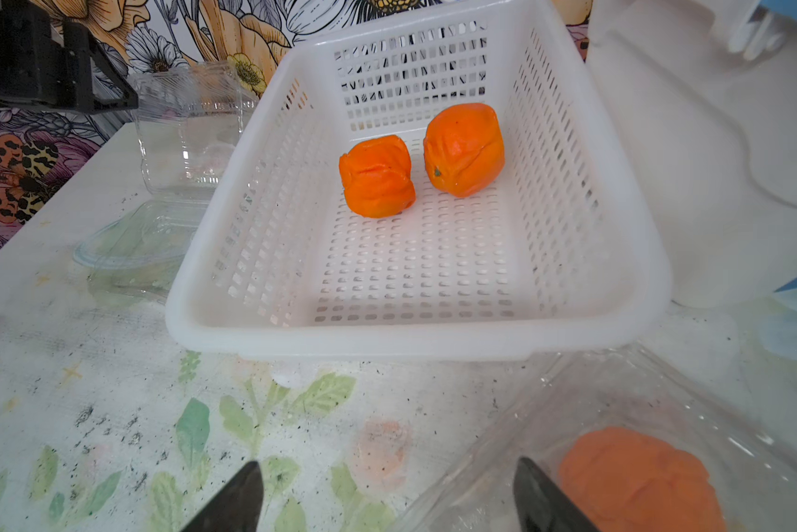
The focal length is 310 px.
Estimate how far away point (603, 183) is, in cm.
16.9
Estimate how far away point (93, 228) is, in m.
0.44
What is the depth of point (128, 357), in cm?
31.3
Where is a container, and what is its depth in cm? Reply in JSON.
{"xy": [510, 272], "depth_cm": 27.0}
